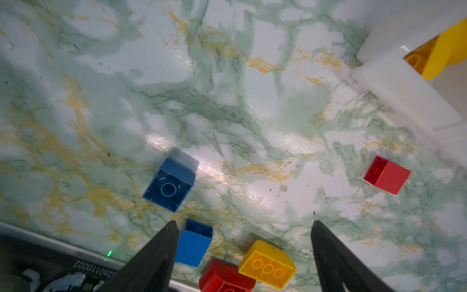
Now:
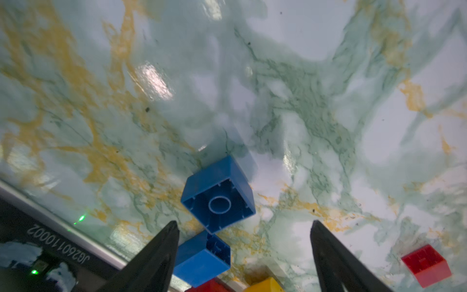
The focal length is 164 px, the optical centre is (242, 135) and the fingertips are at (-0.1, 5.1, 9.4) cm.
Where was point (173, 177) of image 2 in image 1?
[144, 189]
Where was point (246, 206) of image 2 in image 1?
[188, 185]
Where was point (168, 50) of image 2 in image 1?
[104, 117]
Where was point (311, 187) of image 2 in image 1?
[239, 155]
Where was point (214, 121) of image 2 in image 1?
[149, 142]
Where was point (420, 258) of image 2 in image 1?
[374, 170]
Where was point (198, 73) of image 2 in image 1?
[124, 120]
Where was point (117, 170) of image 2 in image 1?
[109, 200]
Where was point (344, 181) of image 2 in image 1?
[260, 139]
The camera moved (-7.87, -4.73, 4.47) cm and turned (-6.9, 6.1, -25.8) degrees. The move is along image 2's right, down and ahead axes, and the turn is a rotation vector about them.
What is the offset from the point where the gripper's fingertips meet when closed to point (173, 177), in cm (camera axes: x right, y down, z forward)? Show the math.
In image 1: (144, 189)
Lens distortion: small
With the camera's turn undone = (144, 189) rotated by (6.9, -6.1, 25.8) degrees = (110, 117)
Disparity in x = 110 − 173 = -63 px
Pixels from centre = 110 − 242 = -132 px
Depth = (focal length × move right − pixels from centre × move ahead) ÷ disparity = (164 × (-7.87) − (-132) × 4.47) ÷ (-63) = (-1290.68 − (-590.04)) ÷ (-63) = -700.64 ÷ (-63) = 11.1 cm
Right of the camera ≈ -4.7 cm
Down from the camera ≈ 2.6 cm
Offset = (right, down, depth) − fingertips = (-4.7, 2.6, 11.1) − (-0.1, 5.1, 9.4) = (-4.6, -2.5, 1.7) cm
Would closing now pinch that exact spot? no
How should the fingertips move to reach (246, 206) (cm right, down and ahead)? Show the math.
In image 1: (188, 185)
Lens distortion: small
With the camera's turn undone = (188, 185) rotated by (6.9, -6.1, 25.8) degrees = (157, 134)
Disparity in x = 157 − 246 = -89 px
Pixels from centre = 157 − 242 = -85 px
Depth = (focal length × move right − pixels from centre × move ahead) ÷ disparity = (164 × (-7.87) − (-85) × 4.47) ÷ (-89) = (-1290.68 − (-379.95)) ÷ (-89) = -910.73 ÷ (-89) = 10.2 cm
Right of the camera ≈ 0.2 cm
Down from the camera ≈ 4.1 cm
Offset = (right, down, depth) − fingertips = (0.2, 4.1, 10.2) − (-0.1, 5.1, 9.4) = (0.3, -1.0, 0.8) cm
Would closing now pinch that exact spot? maybe
